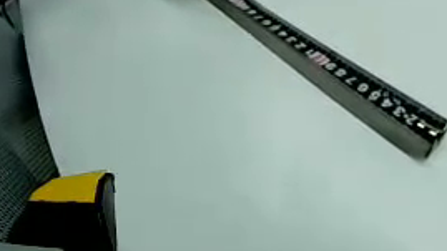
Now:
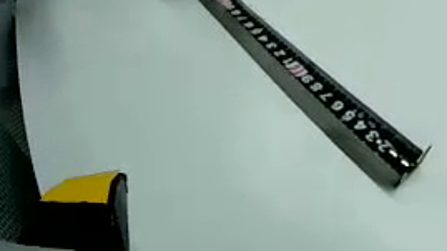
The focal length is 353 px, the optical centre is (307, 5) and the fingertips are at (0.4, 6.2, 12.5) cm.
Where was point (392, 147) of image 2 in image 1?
[420, 119]
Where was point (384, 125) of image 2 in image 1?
[409, 101]
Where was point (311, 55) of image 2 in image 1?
[330, 45]
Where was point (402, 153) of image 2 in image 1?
[430, 124]
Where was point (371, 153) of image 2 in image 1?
[400, 126]
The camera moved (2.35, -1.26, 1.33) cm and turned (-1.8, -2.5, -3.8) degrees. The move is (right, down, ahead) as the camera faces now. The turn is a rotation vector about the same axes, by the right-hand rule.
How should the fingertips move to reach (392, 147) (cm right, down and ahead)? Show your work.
In image 1: (420, 119)
Lens distortion: significant, but it mostly cancels in the depth
Corrected for the turn = (420, 119) rotated by (1.8, 2.5, 3.8) degrees = (428, 116)
Shift in x = 428 - 392 = 36 px
Pixels from centre = 428 - 307 = 121 px
Depth = (focal length × move right - pixels from centre × move ahead) / shift = (353 × 2.35 - 121 × 1.33) / 36 = (829.55 - 160.93) / 36 = 668.62 / 36 = 18.6 cm
Right of the camera ≈ 4.9 cm
Down from the camera ≈ 8.1 cm
Offset = (right, down, depth) - fingertips = (4.9, 8.1, 18.6) - (0.4, 6.2, 12.5) = (4.5, 1.9, 6.1) cm
Would the fingertips close on that exact spot? no
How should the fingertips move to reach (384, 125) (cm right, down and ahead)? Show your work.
In image 1: (409, 101)
Lens distortion: small
Corrected for the turn = (409, 101) rotated by (1.8, 2.5, 3.8) degrees = (419, 97)
Shift in x = 419 - 384 = 35 px
Pixels from centre = 419 - 307 = 112 px
Depth = (focal length × move right - pixels from centre × move ahead) / shift = (353 × 2.35 - 112 × 1.33) / 35 = (829.55 - 148.96) / 35 = 680.59 / 35 = 19.4 cm
Right of the camera ≈ 4.5 cm
Down from the camera ≈ 7.0 cm
Offset = (right, down, depth) - fingertips = (4.5, 7.0, 19.4) - (0.4, 6.2, 12.5) = (4.1, 0.8, 6.9) cm
Would the fingertips close on that exact spot? no
